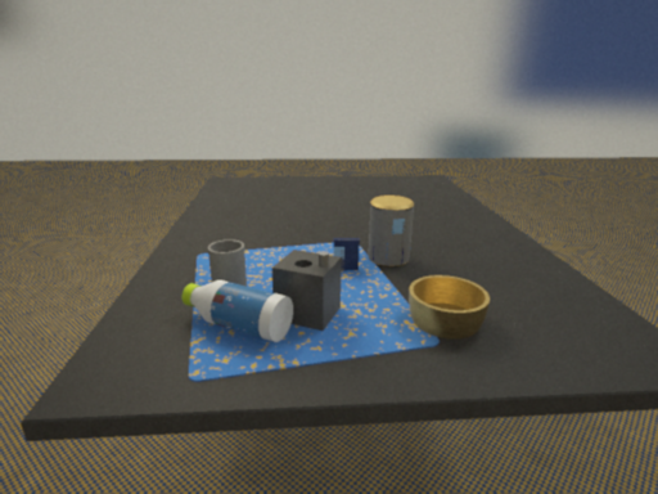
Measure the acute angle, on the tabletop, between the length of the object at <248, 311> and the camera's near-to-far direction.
65 degrees.
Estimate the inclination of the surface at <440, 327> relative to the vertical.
11 degrees.
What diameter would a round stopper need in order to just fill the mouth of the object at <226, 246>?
5 cm.
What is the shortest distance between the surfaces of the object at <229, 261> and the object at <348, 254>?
15 cm.
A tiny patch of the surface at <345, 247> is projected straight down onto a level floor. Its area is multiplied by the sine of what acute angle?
1 degree.
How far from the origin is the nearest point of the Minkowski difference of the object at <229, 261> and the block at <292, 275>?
8 cm.
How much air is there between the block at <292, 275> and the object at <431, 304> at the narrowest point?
9 cm.
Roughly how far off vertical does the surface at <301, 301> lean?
0 degrees.
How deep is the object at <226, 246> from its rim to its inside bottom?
6 cm.
